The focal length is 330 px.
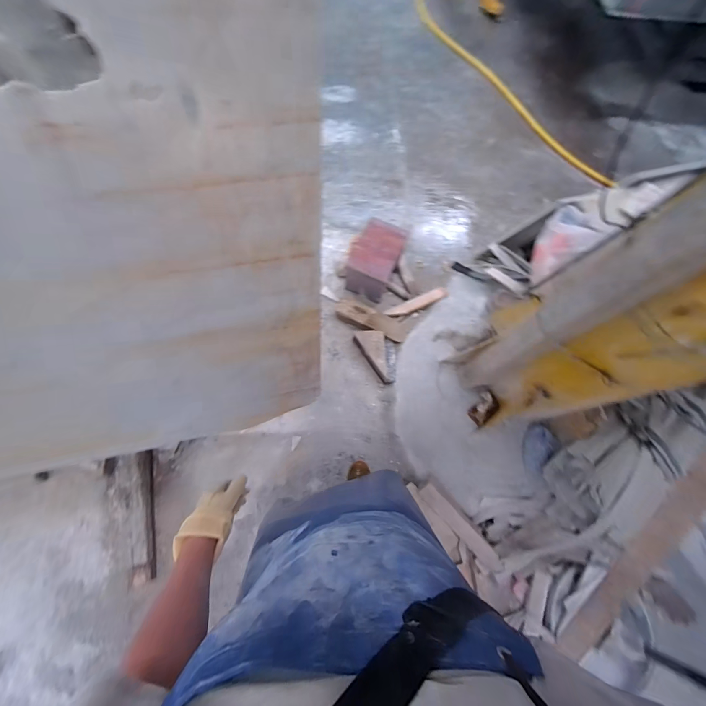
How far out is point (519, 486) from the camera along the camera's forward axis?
1.21 m

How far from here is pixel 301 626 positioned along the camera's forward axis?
0.745 ft

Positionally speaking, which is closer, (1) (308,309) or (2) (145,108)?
(2) (145,108)

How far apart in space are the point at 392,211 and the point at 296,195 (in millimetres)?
1569

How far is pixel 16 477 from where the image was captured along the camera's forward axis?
1066 mm

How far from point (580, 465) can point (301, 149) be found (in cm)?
114.9

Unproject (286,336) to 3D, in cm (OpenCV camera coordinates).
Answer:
(-15.0, -3.7, 74.5)

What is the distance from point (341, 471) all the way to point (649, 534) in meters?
1.09

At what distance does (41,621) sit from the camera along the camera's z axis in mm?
976

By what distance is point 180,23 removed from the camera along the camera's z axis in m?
0.28

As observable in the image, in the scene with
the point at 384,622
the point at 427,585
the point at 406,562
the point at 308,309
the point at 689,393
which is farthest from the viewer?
the point at 689,393

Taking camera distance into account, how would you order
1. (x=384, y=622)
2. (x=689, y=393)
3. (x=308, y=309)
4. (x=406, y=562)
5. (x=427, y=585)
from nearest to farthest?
1. (x=384, y=622)
2. (x=427, y=585)
3. (x=406, y=562)
4. (x=308, y=309)
5. (x=689, y=393)

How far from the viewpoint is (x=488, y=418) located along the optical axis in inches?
47.55

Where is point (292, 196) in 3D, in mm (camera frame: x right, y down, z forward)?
(-80, -206, 434)

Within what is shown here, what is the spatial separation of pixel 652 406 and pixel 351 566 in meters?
1.51

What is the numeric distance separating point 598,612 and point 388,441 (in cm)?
83.7

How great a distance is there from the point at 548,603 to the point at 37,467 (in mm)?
1792

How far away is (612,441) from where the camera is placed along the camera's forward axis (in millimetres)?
1202

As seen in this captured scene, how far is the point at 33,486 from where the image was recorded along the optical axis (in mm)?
1093

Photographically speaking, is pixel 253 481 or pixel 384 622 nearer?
pixel 384 622

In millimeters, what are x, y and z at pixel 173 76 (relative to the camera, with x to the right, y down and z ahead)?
(-167, -257, 308)

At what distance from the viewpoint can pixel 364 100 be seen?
6.593ft

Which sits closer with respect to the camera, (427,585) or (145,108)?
(427,585)
